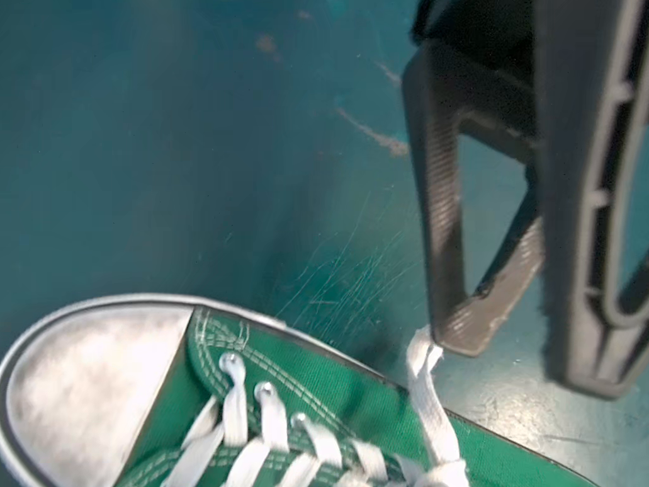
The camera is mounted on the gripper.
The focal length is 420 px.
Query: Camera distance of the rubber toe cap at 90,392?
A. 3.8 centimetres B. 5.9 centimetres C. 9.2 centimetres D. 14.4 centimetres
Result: D
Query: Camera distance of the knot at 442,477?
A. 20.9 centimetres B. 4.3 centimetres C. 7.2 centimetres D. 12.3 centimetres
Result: D
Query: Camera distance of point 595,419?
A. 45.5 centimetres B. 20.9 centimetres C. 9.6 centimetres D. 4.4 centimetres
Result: B
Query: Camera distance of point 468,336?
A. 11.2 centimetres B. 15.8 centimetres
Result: A
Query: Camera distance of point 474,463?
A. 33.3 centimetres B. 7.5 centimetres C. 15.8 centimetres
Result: C
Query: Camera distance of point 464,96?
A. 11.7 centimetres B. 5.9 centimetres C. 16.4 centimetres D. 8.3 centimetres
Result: A
